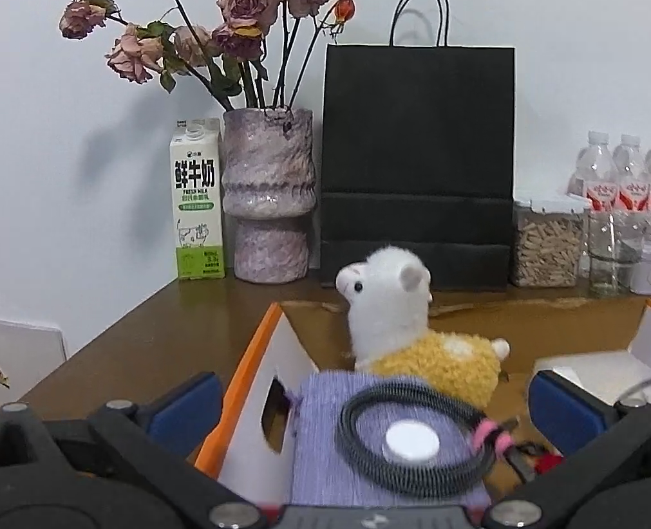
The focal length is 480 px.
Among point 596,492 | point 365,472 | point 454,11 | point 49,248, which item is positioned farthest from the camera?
point 49,248

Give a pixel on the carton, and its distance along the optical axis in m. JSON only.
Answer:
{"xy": [196, 202], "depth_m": 0.679}

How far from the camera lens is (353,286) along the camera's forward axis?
12.91 inches

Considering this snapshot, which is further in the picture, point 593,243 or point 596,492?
point 593,243

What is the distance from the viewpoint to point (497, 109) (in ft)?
1.869

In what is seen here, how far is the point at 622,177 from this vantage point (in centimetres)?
63.6

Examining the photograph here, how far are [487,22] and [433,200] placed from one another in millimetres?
307

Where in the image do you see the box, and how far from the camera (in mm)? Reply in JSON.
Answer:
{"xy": [253, 360], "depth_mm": 287}

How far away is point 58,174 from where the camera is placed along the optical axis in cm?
81.4

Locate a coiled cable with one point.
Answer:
(362, 456)

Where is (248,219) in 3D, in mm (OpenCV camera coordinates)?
(-105, -62, 652)

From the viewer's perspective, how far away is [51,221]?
2.758 ft

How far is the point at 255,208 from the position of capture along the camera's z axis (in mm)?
642

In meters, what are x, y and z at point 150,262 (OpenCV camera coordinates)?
(-0.315, -0.003, 0.825)

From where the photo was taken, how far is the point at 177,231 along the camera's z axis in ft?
2.255

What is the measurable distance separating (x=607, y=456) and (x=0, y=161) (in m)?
1.088

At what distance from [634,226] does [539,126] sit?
0.215m

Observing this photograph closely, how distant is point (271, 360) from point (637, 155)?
2.195 ft

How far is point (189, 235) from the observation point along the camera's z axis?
0.689 metres

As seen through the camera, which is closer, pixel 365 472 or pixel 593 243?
pixel 365 472

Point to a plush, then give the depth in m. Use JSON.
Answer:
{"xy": [414, 333], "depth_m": 0.323}

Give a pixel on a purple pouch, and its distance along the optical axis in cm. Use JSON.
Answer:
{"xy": [322, 443], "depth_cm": 25.1}
